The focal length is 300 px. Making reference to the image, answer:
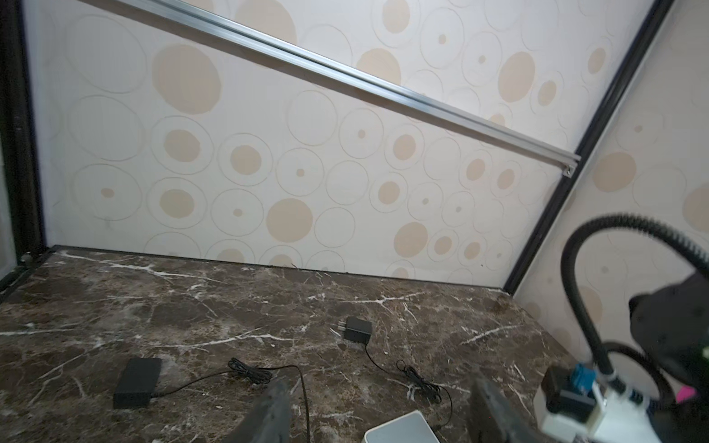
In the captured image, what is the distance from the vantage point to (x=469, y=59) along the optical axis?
2.178 feet

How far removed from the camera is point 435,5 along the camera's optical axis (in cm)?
60.3

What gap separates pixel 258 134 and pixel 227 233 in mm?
218

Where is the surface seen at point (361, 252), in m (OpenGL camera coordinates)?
(0.024, -0.078, -0.814)

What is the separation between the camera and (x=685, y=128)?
642mm

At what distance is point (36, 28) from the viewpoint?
0.497 m

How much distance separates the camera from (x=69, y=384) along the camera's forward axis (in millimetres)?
389

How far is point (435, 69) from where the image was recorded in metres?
0.656

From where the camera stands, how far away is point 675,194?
2.106 ft

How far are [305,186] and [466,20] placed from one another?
47.9 centimetres

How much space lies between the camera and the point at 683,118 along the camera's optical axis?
647 millimetres

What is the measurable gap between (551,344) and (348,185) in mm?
653

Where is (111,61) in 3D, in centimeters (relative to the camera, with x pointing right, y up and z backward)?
(-39.1, 24.3, -53.3)

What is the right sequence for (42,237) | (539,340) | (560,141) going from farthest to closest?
(560,141), (539,340), (42,237)

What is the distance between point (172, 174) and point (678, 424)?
765 millimetres

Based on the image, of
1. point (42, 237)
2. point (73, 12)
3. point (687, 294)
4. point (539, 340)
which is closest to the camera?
point (687, 294)

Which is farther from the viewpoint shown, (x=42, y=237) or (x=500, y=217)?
(x=500, y=217)

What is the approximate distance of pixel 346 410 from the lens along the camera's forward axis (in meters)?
0.449

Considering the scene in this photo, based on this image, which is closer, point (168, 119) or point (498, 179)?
point (168, 119)

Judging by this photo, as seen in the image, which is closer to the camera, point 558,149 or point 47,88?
point 47,88

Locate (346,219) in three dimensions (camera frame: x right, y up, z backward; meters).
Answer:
(-0.017, 0.004, -0.764)

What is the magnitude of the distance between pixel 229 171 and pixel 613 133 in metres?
0.990

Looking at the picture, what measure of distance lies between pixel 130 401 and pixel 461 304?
2.290 ft
